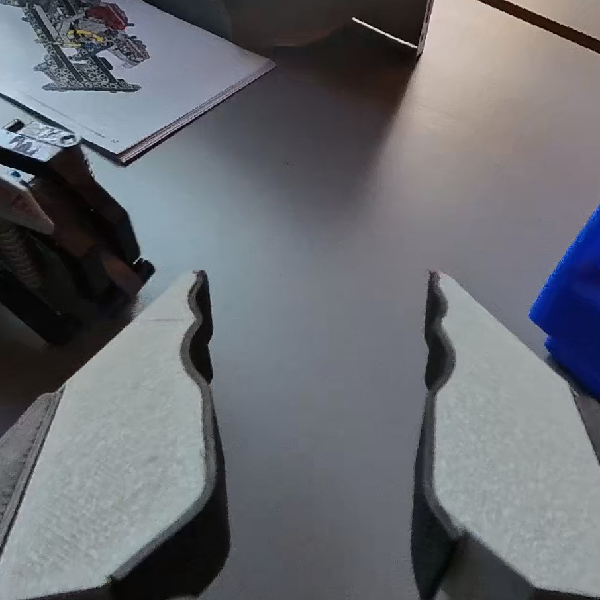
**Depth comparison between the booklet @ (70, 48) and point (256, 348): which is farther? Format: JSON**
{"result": "booklet @ (70, 48)"}

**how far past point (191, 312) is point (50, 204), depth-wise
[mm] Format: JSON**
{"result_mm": 50}

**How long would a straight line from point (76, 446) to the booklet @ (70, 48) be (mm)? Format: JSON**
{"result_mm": 309}

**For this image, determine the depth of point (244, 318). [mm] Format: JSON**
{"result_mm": 214}

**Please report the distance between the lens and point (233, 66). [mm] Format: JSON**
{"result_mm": 328}

